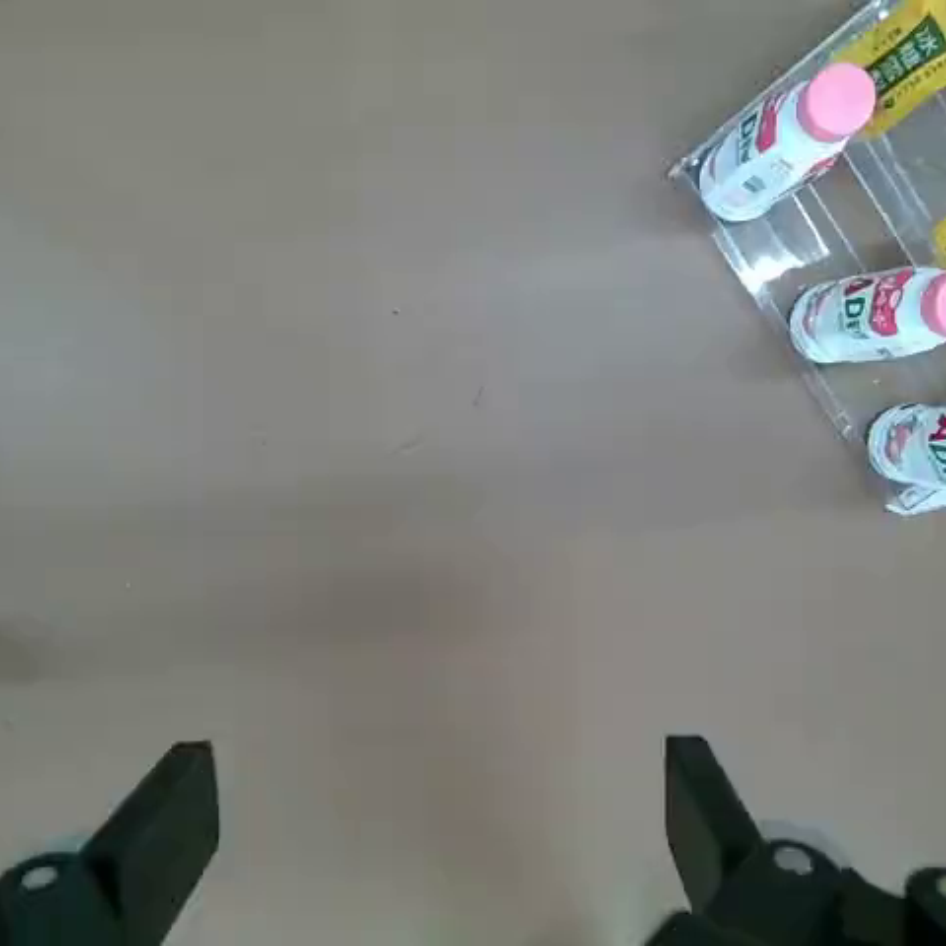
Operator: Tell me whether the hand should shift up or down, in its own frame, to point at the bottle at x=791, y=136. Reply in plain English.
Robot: To aim directly at the bottle at x=791, y=136, the end effector must shift, in its own frame, up.
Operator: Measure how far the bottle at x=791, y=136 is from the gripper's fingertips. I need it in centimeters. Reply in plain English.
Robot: 44.0cm from the fingertips.
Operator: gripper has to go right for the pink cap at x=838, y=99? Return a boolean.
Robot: True
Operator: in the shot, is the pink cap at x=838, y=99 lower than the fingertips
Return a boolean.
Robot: False.
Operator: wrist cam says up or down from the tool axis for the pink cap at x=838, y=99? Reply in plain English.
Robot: Shift up, then it points at the pink cap at x=838, y=99.
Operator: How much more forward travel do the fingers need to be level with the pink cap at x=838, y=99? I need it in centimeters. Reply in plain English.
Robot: Around 30.3cm forward.
